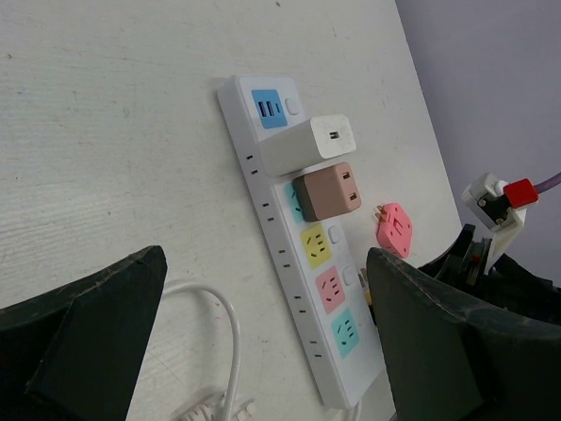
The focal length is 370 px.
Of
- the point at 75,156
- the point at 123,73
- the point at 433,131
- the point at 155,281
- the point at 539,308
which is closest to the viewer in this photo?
the point at 155,281

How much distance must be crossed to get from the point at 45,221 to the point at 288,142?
16.6 cm

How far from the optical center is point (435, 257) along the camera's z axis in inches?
23.08

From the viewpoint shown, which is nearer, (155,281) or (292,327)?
(155,281)

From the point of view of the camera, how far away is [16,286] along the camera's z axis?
19.0 centimetres

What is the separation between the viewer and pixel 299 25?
0.441m

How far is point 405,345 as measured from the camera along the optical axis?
0.104 m

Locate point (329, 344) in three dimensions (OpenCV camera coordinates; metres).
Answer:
(0.042, 0.113, 0.313)

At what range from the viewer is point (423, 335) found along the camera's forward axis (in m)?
0.091

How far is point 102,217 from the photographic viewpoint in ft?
0.751

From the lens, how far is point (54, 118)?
22.1cm

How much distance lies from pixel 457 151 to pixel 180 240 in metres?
0.639

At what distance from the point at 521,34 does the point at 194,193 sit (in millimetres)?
657

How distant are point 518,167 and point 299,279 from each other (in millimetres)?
567

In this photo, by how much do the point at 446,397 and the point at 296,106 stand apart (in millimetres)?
302

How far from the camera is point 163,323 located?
24.3cm

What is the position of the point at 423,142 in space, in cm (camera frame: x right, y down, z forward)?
(25.3, -12.1, 65.5)

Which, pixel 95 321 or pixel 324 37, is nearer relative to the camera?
pixel 95 321

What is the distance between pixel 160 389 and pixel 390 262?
0.185 m

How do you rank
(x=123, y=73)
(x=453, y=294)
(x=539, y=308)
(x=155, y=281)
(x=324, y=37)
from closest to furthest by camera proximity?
1. (x=453, y=294)
2. (x=155, y=281)
3. (x=123, y=73)
4. (x=539, y=308)
5. (x=324, y=37)

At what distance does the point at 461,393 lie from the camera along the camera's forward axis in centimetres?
7.2

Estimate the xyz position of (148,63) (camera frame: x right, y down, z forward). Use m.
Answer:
(-0.099, -0.110, 0.277)

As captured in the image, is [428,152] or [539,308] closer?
[539,308]
